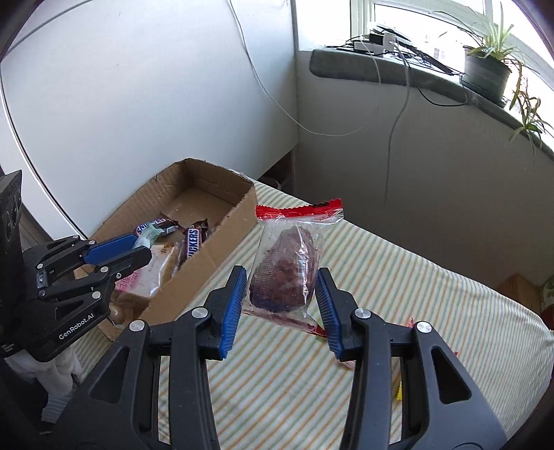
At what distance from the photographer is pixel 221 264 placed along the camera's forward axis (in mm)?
259

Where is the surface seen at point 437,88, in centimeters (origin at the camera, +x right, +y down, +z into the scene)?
(35.0, -28.6, 30.2)

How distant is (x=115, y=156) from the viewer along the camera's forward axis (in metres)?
0.235

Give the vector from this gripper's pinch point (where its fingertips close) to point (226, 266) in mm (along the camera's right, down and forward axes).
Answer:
(-65, 23, 128)

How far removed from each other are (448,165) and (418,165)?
0.086 metres

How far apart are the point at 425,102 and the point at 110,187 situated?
0.631 meters

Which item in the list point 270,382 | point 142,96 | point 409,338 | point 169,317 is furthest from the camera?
point 142,96

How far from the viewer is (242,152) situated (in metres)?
0.478

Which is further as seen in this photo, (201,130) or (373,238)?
(201,130)

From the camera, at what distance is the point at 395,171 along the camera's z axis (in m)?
0.506

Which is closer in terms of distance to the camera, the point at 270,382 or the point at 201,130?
the point at 270,382

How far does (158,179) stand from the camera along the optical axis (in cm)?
30.4

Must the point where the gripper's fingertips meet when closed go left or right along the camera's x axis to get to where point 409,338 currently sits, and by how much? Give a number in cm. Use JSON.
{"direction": "right", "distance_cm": 5.1}

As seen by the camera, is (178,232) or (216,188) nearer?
(178,232)

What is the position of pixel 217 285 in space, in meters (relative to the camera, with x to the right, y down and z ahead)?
(-0.072, 0.080, 0.240)

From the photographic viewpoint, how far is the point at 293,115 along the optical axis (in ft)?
1.908

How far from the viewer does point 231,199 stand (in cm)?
32.0

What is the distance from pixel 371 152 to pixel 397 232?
0.912ft

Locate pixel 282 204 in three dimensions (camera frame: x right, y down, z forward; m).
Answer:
(0.007, -0.021, 0.318)

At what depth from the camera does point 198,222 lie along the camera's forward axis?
0.927 ft

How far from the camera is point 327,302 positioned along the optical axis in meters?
0.085

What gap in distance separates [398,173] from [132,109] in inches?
23.82

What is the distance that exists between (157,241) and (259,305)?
250mm

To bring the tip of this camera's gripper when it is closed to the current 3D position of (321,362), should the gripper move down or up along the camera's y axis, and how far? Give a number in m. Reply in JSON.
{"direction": "down", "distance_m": 0.107}

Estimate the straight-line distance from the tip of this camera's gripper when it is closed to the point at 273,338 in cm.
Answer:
11.1

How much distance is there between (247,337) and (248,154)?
0.412m

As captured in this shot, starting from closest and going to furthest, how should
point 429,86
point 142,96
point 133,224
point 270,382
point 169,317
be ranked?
point 270,382 < point 169,317 < point 142,96 < point 133,224 < point 429,86
